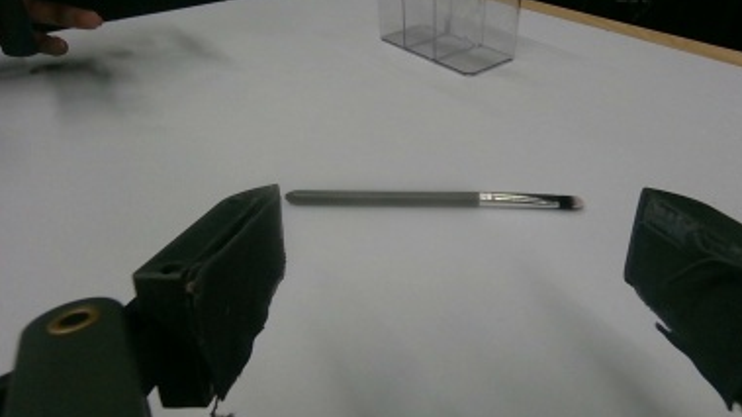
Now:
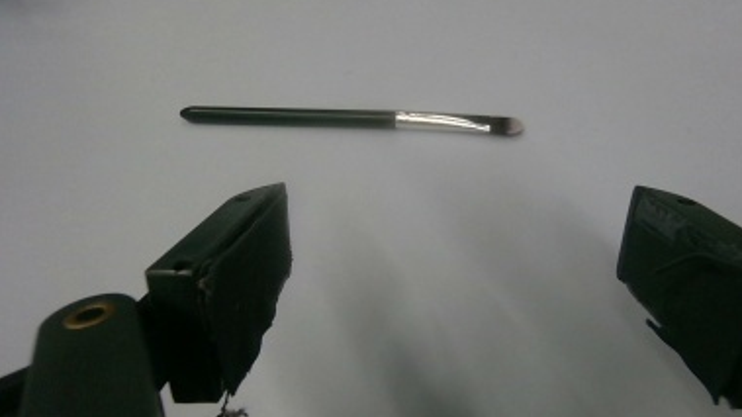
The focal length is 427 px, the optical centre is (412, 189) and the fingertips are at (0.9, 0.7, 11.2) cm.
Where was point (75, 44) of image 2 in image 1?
[171, 138]
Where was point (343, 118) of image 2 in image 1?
[431, 198]
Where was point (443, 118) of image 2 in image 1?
[519, 198]
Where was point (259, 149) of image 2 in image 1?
[359, 225]
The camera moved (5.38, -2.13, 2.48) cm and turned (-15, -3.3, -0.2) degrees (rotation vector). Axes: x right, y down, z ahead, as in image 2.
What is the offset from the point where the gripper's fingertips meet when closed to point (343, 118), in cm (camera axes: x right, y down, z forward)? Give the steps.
In image 1: (431, 198)
Lens distortion: small
Without the rotation = (431, 198) rotated by (15, 3.3, 0.2) degrees = (457, 84)
Disparity in x = 457 - 343 = 114 px
Pixels from centre = 457 - 412 = 45 px
Depth = (focal length * move right - pixels from centre * move ahead) / disparity = (427 * 5.38 - 45 * 2.48) / 114 = (2297.26 - 111.6) / 114 = 2185.66 / 114 = 19.2 cm
Right of the camera = (x - centre x) * depth / focal length = (343 - 412) * 19.2 / 427 = -3.1 cm
Down from the camera = (y - centre y) * depth / focal length = (118 - 189) * 19.2 / 427 = -3.2 cm
Offset = (right, down, depth) - fingertips = (-3.1, -3.2, 19.2) - (0.9, 0.7, 11.2) = (-4.0, -3.9, 8.0) cm
Between the fingers? no
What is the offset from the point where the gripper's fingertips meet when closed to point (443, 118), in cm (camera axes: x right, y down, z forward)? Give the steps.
In image 1: (519, 198)
Lens distortion: small
Without the rotation = (519, 198) rotated by (15, 3.3, 0.2) degrees = (549, 84)
Disparity in x = 549 - 443 = 106 px
Pixels from centre = 549 - 412 = 137 px
Depth = (focal length * move right - pixels from centre * move ahead) / disparity = (427 * 5.38 - 137 * 2.48) / 106 = (2297.26 - 339.76) / 106 = 1957.5 / 106 = 18.5 cm
Right of the camera = (x - centre x) * depth / focal length = (443 - 412) * 18.5 / 427 = 1.3 cm
Down from the camera = (y - centre y) * depth / focal length = (118 - 189) * 18.5 / 427 = -3.1 cm
Offset = (right, down, depth) - fingertips = (1.3, -3.1, 18.5) - (0.9, 0.7, 11.2) = (0.4, -3.8, 7.3) cm
Between the fingers? no
